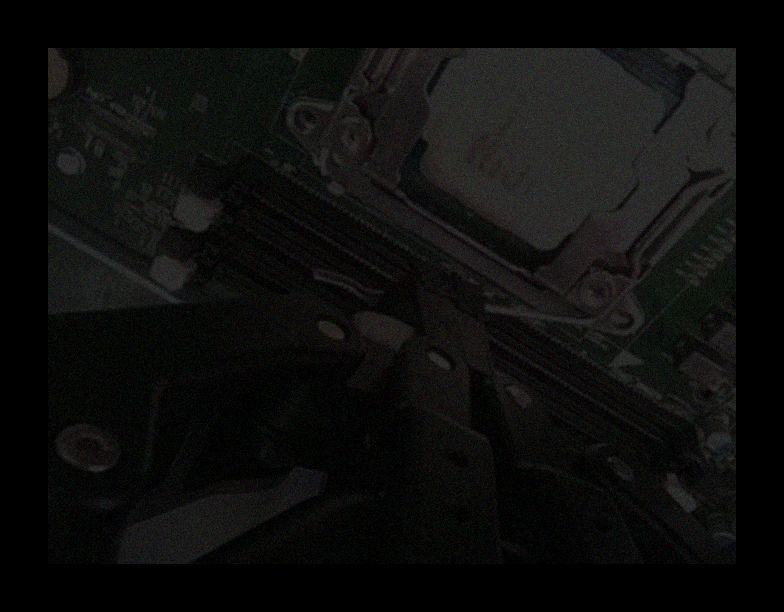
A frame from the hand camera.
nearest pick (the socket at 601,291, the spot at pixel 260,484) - The spot at pixel 260,484.
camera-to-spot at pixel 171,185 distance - 196 mm.
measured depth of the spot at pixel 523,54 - 153 mm.
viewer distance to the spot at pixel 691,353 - 180 mm.
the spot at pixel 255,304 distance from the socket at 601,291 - 102 mm.
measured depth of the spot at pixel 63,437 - 68 mm.
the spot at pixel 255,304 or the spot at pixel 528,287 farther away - The spot at pixel 528,287.
